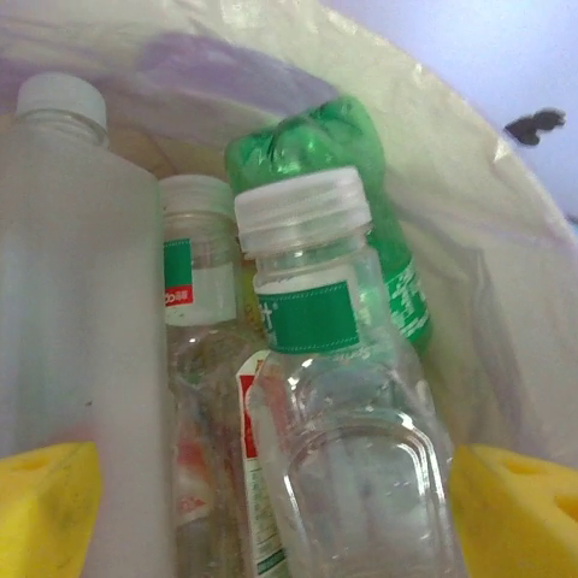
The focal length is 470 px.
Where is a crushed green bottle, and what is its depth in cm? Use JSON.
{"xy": [334, 135], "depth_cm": 17.4}
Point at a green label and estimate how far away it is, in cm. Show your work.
Location: (178, 277)
Edges: (176, 240), (179, 304)
Size in the image = √((179 - 176)² + (304 - 240)²) = 64 px
Actual size ≈ 2.6 cm
Distance from the camera = focal length × actual size / size in the image = 470 × 2.6 / 64 = 19.1 cm
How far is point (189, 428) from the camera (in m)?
0.17
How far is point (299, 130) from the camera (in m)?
0.17
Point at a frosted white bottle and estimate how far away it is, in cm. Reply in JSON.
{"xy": [47, 355], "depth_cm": 12.3}
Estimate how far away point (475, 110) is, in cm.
17.7
